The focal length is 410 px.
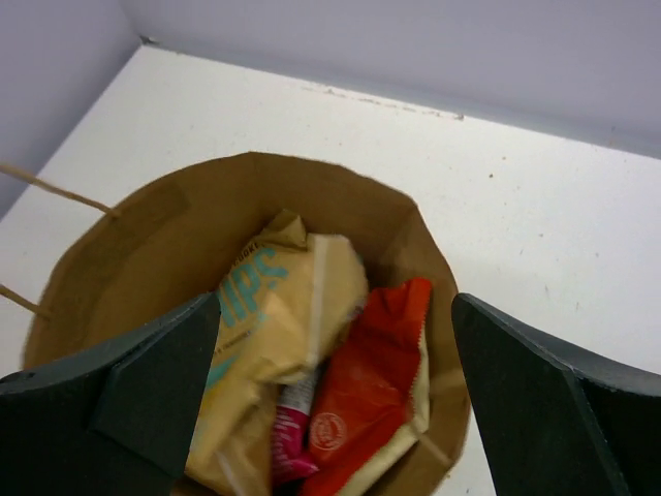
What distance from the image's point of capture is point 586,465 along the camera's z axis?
0.231 feet

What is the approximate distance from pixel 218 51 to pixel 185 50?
7.4 cm

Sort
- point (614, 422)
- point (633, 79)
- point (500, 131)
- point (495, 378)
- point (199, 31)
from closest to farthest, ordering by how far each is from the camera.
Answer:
point (614, 422) < point (495, 378) < point (633, 79) < point (500, 131) < point (199, 31)

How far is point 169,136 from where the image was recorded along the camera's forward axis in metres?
0.706

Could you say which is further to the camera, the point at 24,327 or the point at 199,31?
the point at 199,31

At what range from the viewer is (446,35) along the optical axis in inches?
23.83

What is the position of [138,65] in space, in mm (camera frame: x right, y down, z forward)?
(-394, -372, 792)

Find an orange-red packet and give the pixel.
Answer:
[371,397]

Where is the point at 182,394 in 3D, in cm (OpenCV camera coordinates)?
(-4.5, 4.0, 11.5)

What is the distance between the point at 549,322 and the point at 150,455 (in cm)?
53.5

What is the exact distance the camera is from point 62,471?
2.67 inches

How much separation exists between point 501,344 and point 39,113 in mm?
865

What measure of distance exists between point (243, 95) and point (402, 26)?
0.302m

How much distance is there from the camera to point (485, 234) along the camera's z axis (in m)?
0.584

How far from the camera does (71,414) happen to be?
0.068 metres

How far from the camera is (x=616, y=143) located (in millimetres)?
640

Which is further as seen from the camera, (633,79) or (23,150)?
(23,150)

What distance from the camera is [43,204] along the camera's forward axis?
663 millimetres

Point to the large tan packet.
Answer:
(271, 311)

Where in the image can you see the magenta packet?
[291, 435]
